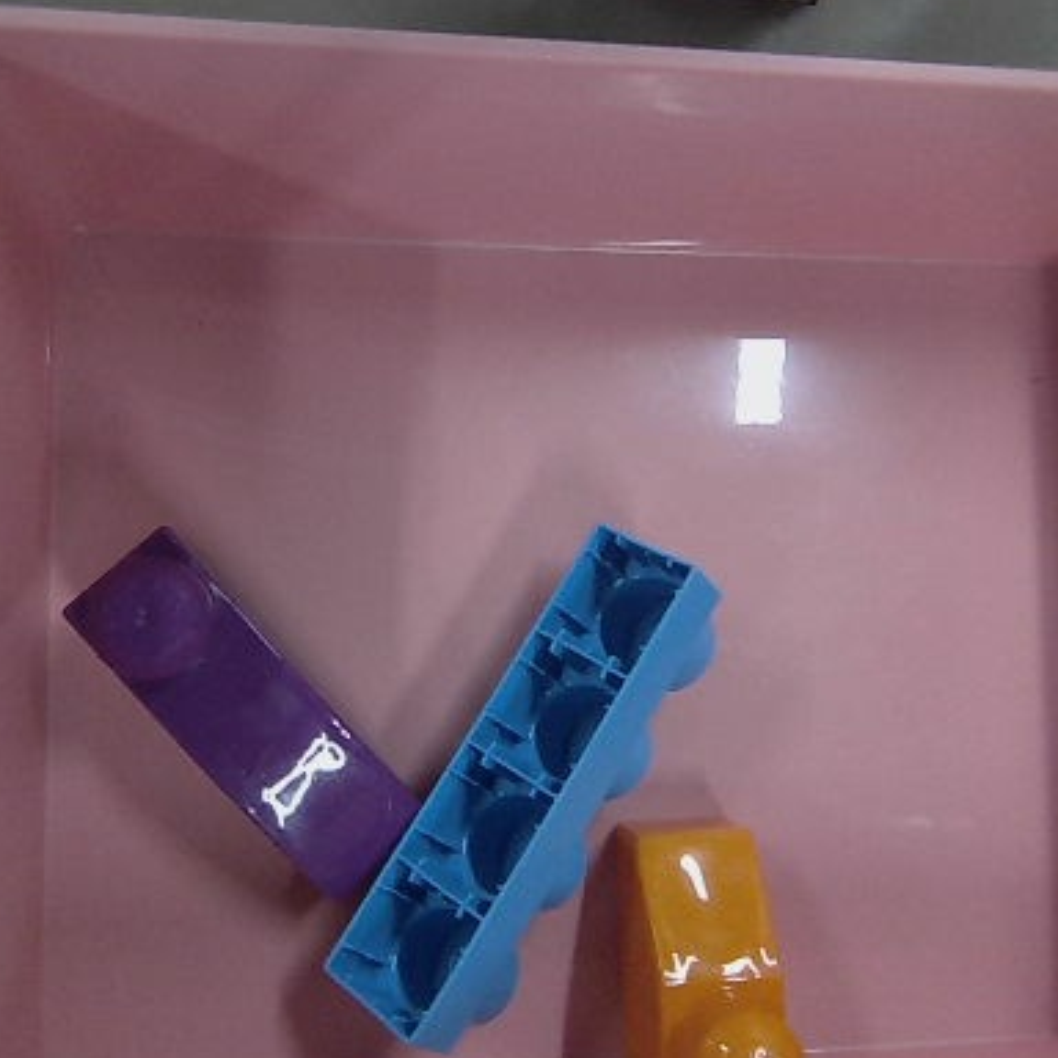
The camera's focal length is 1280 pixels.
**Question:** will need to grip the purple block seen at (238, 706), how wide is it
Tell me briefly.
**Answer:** 3 centimetres wide.

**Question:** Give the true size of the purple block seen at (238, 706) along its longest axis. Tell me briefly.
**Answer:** around 10 centimetres

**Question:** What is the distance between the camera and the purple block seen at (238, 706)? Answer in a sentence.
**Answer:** It's 31 centimetres away.

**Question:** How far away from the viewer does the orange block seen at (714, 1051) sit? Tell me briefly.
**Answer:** Looks like 29 centimetres.

